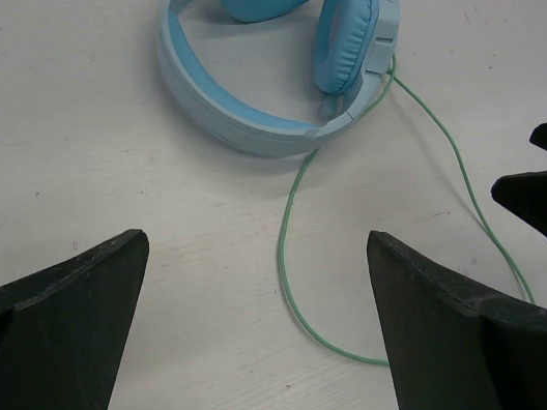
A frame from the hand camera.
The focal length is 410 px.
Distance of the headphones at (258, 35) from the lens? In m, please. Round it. 0.37
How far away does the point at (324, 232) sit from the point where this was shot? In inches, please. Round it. 13
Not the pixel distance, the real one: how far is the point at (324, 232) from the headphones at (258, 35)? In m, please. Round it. 0.19
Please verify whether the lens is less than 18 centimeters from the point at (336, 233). No
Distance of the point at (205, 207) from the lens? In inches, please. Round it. 12
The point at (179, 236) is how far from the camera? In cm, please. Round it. 30
